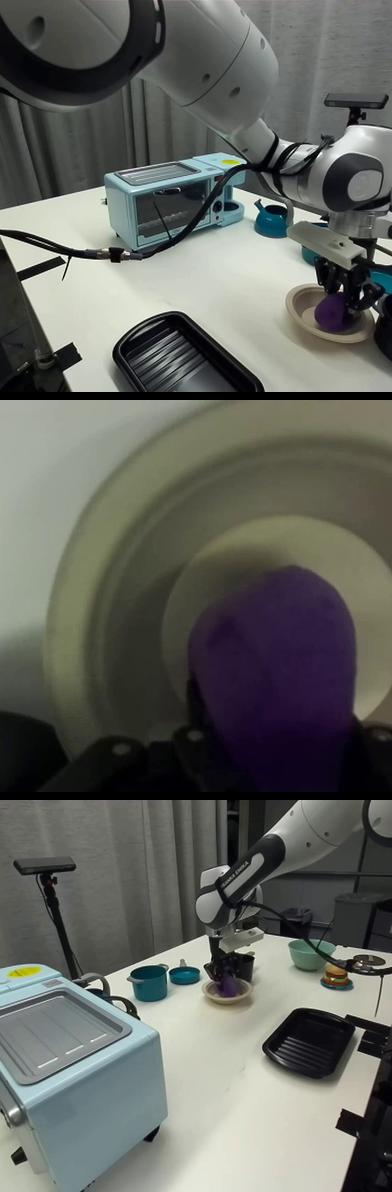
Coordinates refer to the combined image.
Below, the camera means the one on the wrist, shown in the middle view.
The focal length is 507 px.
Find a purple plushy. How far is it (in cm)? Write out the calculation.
Position in the image: (286, 649)
Edges: (238, 592), (338, 768)
Apparent size = √((338 − 238)² + (768 − 592)²) = 202 px
True size ≈ 5.7 cm
Depth = focal length × true size / apparent size = 507 × 5.7 / 202 = 14.3 cm
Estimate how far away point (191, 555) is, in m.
0.18
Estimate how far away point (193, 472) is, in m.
0.15
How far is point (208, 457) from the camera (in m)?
0.15
